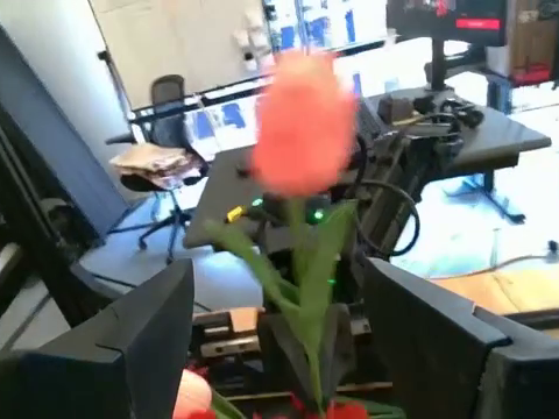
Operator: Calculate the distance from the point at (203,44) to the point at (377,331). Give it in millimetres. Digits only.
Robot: 2977
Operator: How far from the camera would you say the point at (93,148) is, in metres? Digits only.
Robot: 3.132
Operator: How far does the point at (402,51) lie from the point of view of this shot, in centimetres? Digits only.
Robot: 321.1
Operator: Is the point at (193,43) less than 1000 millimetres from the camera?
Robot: no
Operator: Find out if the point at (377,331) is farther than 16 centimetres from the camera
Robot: no
